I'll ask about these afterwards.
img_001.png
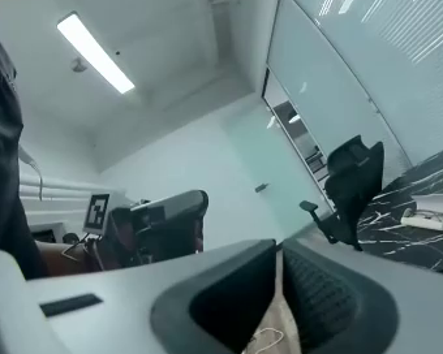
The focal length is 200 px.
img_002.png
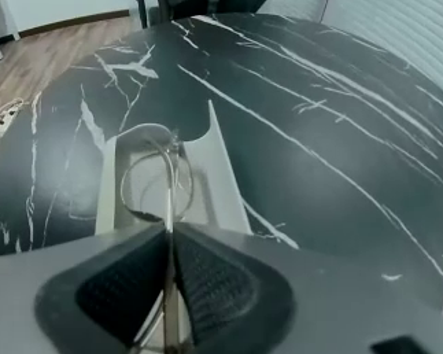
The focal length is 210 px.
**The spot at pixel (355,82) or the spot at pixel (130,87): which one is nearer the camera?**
the spot at pixel (130,87)

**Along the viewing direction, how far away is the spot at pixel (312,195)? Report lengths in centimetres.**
~19 centimetres

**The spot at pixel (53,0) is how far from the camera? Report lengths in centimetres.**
~114 centimetres

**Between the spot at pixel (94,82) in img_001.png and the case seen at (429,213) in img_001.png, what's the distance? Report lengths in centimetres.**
~352 centimetres

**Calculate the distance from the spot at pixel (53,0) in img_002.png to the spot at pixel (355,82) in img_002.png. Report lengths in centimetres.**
~265 centimetres

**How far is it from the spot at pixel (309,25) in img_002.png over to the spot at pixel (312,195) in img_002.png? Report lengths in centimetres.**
~40 centimetres

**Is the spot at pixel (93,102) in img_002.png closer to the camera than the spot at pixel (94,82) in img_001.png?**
yes

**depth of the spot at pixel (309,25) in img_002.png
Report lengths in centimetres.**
~38 centimetres

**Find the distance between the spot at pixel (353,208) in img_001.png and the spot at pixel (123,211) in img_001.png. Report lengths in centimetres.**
~130 centimetres

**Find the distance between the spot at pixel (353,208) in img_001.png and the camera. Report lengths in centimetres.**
~111 centimetres

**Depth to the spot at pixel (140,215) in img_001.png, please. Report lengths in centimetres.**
~28 centimetres

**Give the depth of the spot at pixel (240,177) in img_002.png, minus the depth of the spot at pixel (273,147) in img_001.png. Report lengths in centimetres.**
-272 centimetres

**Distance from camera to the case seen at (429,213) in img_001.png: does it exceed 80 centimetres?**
no

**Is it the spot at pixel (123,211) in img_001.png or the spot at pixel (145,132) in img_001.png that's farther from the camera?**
the spot at pixel (145,132) in img_001.png

